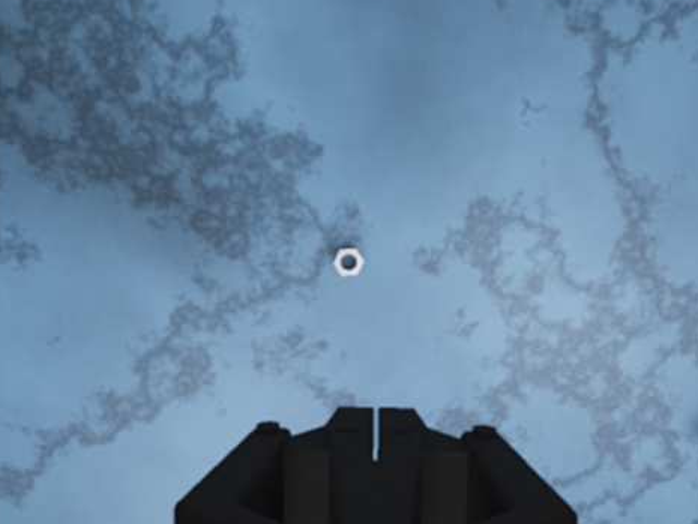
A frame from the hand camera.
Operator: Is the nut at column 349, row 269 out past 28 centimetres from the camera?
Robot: no
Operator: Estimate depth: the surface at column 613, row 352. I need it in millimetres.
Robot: 219 millimetres
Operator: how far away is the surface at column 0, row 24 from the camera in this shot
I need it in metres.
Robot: 0.179 metres
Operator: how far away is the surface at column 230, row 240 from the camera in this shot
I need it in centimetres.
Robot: 19.9 centimetres
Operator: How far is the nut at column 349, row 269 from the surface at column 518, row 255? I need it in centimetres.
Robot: 6.6 centimetres
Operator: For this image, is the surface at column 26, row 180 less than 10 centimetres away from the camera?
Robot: no
